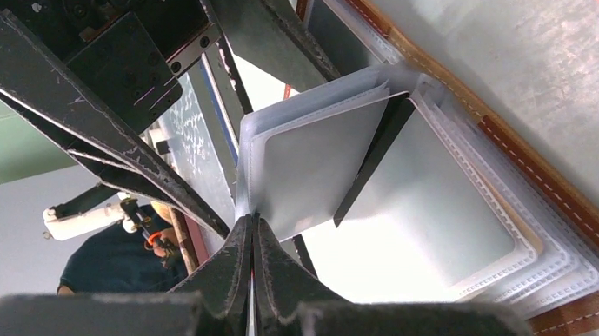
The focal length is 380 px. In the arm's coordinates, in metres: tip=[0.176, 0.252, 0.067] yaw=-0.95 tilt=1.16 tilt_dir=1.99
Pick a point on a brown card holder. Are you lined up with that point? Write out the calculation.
Brown card holder: at (589, 313)
Where the gripper would land, going straight down: (306, 206)
Offset right in the image: about 0.083 m
Offset up in the image: about 0.024 m (measured parallel to the ground, though from here the point appears below the landing spot)
Image right, in the arm's axes = (cos(yaw), sin(yaw)) = (cos(-0.95), sin(-0.95)) = (0.582, -0.813)
Image up, in the arm's axes = (-sin(yaw), cos(yaw)) = (0.813, 0.582)
Move = offset right * image right + offset up * image up = 0.083 * (0.582, -0.813) + 0.024 * (0.813, 0.582) = (0.068, -0.054) m
Target = tip + move = (0.176, 0.252) + (0.068, -0.054) = (0.244, 0.198) m
Length of the move = sqrt(0.068^2 + (-0.054)^2) = 0.087 m
Lined up (within 0.02 m)? 0.087 >= 0.02, so no
